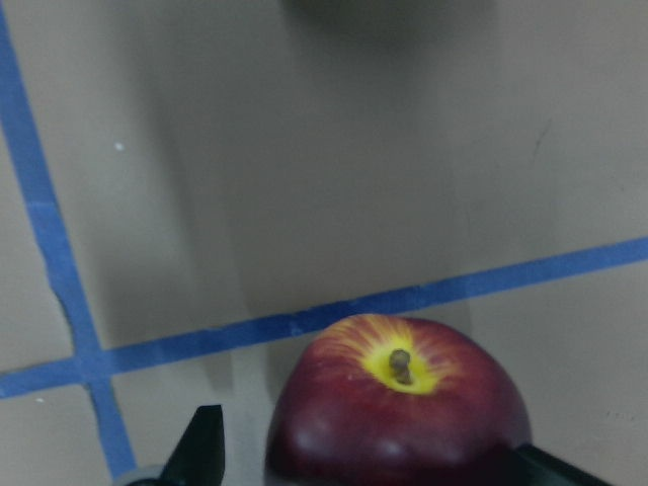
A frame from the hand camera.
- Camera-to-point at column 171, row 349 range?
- about 6.7 in
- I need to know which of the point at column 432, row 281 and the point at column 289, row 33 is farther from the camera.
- the point at column 432, row 281
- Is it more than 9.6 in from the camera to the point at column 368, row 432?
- nope
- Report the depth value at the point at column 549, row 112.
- about 6.7 in
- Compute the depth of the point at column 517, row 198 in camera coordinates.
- about 7.0 in
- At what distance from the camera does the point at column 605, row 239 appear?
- about 7.3 in
